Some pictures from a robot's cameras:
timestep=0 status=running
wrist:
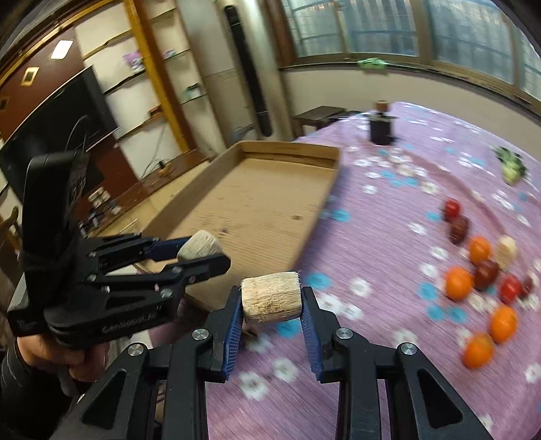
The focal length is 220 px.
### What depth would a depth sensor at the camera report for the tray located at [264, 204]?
Estimated at 31.3 centimeters.

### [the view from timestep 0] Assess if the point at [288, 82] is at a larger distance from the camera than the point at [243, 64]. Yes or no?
Yes

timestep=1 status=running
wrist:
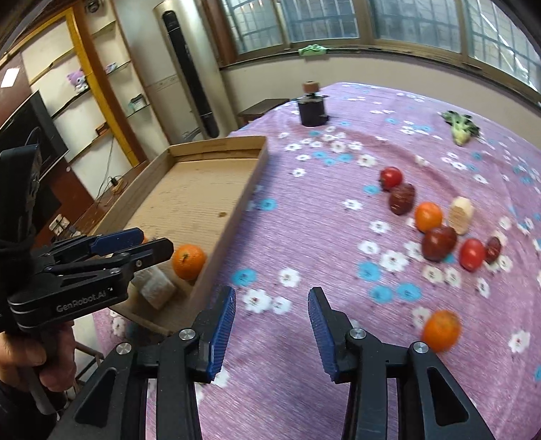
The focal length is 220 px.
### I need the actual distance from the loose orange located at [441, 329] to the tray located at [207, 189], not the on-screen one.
Looks like 32.3 centimeters.

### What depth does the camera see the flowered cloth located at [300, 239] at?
I'd estimate 22.2 centimeters.

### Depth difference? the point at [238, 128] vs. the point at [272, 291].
Looks like 182.7 centimeters.

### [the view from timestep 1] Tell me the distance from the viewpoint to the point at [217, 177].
About 33.3 centimeters from the camera.

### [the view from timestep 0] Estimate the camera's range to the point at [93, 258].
Estimated at 12.5 centimeters.

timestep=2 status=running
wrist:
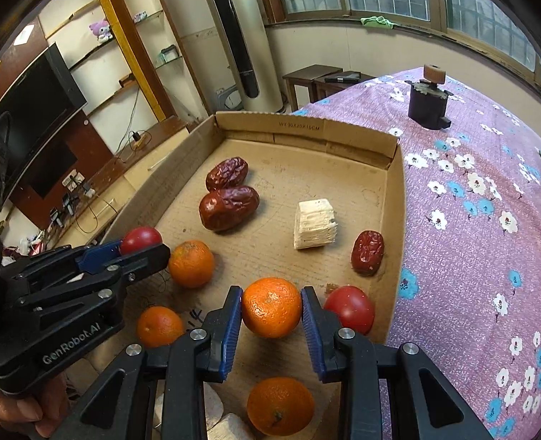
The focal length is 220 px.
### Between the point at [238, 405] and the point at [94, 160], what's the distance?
About 205.8 centimeters apart.

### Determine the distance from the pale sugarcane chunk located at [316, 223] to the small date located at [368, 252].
3.9 centimeters or so.

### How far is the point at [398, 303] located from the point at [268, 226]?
Looks like 11.3 centimeters.

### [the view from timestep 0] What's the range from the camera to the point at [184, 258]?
I'd estimate 16.6 centimeters.

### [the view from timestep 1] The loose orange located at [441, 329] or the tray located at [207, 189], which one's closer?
Pretty sure it's the loose orange.

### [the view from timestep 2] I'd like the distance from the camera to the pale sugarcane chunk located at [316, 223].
Roughly 13.6 centimeters from the viewpoint.

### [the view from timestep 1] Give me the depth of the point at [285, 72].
That's 141.5 centimeters.

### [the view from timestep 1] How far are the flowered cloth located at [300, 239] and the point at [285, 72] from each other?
It's about 166.1 centimeters.

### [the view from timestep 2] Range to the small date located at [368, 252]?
That's 13.2 centimeters.

